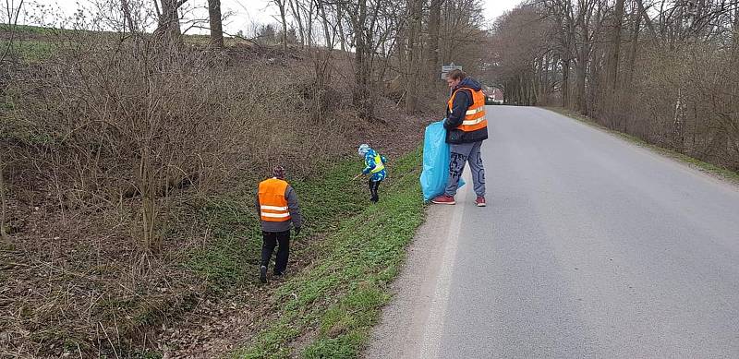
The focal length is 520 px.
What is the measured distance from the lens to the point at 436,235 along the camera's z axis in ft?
20.7

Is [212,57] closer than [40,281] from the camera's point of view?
No

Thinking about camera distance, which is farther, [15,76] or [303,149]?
[303,149]

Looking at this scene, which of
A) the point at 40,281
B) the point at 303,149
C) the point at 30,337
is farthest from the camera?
the point at 303,149

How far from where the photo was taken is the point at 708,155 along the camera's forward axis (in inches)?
559

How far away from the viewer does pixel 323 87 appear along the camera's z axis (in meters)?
15.7

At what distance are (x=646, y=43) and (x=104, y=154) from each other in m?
24.8

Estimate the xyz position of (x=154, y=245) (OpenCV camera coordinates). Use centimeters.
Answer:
(-294, 90, 711)

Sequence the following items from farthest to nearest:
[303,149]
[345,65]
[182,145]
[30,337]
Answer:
[345,65]
[303,149]
[182,145]
[30,337]

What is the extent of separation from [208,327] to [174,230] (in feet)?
7.84

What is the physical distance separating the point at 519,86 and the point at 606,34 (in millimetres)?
34261

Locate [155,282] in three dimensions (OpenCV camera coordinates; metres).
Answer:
(-2.64, 1.28, 6.41)

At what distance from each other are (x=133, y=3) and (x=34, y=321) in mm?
4804

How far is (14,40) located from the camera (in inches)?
299

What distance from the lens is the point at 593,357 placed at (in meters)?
3.66

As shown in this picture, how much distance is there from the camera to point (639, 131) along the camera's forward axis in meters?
19.6

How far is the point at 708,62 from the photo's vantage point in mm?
13992

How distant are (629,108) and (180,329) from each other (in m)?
20.4

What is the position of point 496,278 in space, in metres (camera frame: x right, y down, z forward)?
(1.22, 0.95, 5.00)

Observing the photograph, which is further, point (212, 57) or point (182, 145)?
point (212, 57)

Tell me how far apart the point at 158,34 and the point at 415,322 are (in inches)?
223

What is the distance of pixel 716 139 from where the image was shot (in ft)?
45.8

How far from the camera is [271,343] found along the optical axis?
446cm
